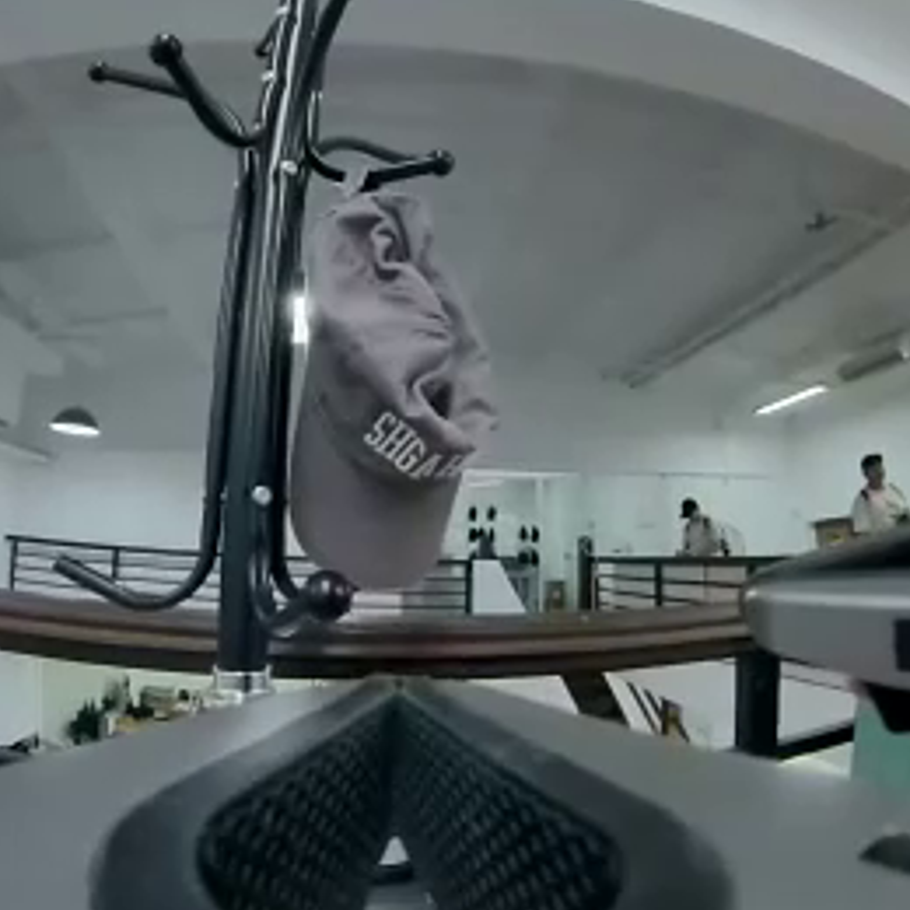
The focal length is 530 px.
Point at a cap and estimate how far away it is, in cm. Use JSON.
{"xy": [386, 393], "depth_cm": 28.1}
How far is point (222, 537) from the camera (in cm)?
31.2
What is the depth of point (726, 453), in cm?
609.1
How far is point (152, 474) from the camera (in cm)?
597.9
